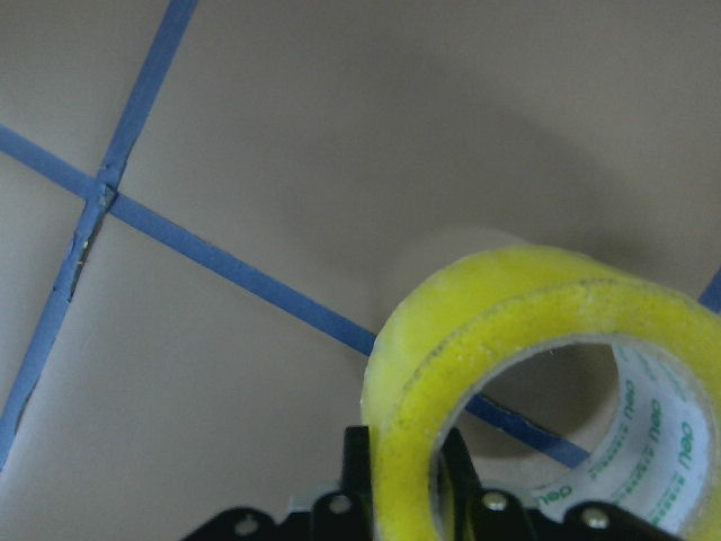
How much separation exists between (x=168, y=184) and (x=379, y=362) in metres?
0.116

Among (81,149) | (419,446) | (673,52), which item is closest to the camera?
(419,446)

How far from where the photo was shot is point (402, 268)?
8.43 inches

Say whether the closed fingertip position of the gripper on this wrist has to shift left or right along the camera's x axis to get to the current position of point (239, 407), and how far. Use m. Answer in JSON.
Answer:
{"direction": "left", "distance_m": 0.066}

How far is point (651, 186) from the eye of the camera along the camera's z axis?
0.657 feet

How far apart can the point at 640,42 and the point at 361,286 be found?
140mm

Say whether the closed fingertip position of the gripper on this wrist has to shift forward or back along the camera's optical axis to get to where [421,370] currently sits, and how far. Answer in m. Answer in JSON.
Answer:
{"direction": "back", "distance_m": 0.023}

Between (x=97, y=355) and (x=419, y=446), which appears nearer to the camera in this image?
(x=419, y=446)

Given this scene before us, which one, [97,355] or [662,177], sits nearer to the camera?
[662,177]

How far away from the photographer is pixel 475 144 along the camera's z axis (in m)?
0.204

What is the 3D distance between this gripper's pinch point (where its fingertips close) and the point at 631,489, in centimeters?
7.9

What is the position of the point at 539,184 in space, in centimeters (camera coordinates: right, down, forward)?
(6.8, -3.4, 20.4)

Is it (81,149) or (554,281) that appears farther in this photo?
(81,149)

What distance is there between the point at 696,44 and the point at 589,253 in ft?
0.277

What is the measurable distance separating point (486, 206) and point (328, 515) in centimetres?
13.6

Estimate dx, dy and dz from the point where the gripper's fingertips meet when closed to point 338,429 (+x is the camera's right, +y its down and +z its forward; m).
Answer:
(-0.022, 0.012, 0.068)

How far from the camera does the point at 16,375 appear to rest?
0.784 ft

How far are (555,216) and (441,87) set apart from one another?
0.221 ft

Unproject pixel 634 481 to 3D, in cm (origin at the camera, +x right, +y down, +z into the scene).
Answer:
(9.1, 7.0, 17.4)

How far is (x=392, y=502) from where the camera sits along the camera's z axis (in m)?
0.137

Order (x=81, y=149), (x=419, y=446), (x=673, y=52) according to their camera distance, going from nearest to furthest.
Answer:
(x=419, y=446) < (x=673, y=52) < (x=81, y=149)

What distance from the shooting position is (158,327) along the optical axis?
228 mm

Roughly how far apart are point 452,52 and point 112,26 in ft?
0.444

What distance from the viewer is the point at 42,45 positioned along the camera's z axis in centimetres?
21.3

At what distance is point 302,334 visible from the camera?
0.223 m

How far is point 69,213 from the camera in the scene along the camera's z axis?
0.223 m

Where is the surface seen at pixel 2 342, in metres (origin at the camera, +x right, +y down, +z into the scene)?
(-0.163, 0.032, 0.237)
